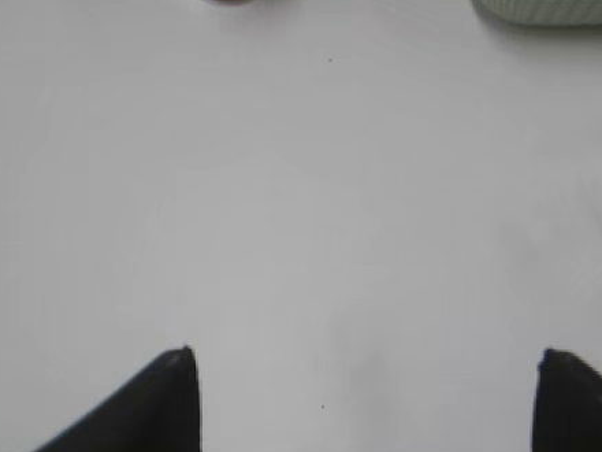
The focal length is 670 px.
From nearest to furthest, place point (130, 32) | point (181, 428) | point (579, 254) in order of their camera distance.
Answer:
point (181, 428) < point (579, 254) < point (130, 32)

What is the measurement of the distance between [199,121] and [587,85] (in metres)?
0.23

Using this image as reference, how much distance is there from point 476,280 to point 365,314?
62 millimetres

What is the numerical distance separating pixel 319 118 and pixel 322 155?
2.5cm

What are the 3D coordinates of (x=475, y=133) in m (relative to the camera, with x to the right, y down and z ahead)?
(0.103, -0.054, 0.389)

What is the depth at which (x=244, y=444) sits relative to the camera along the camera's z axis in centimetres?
32.1

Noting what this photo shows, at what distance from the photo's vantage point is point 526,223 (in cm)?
36.3

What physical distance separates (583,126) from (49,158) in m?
0.31

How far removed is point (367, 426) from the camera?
321 millimetres

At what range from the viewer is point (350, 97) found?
403mm

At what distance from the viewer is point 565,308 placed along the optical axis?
340 millimetres

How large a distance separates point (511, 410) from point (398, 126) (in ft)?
0.56

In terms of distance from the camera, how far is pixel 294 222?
37.0 cm

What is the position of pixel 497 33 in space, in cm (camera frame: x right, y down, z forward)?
(12.4, -12.2, 41.8)

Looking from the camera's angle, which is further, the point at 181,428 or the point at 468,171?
the point at 468,171

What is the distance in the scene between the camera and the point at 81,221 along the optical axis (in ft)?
1.24

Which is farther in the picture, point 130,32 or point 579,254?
point 130,32

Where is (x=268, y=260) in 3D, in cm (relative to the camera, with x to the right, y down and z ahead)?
(-1.7, 1.9, 36.2)

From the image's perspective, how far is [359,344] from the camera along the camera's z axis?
340mm

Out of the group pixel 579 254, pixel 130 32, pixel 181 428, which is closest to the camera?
pixel 181 428

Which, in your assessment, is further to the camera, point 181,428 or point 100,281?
point 100,281

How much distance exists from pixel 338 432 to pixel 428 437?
0.04m

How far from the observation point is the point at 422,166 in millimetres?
382
